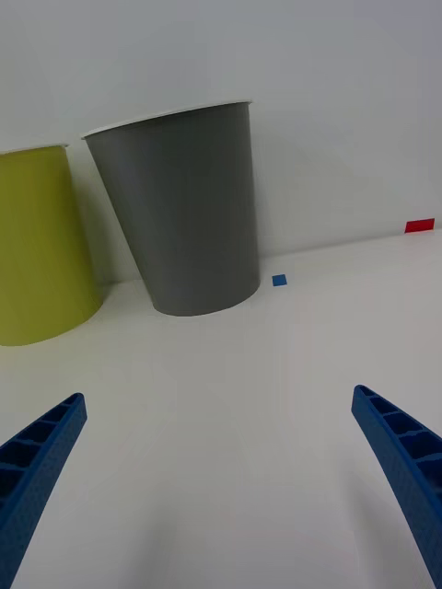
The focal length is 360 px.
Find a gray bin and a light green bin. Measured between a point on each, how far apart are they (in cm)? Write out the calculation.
Gray bin: at (189, 213), depth: about 39.8 cm
Light green bin: at (38, 249), depth: about 43.8 cm
Gap across the image: about 19.1 cm
Depth gap = 43.8 - 39.8 = 4.0 cm
Straight-line distance = sqrt(gap across the image^2 + depth gap^2) = sqrt(19.1^2 + 4.0^2) = 19.5 cm
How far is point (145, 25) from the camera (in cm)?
47.5
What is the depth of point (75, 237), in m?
0.480
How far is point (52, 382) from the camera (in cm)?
37.8
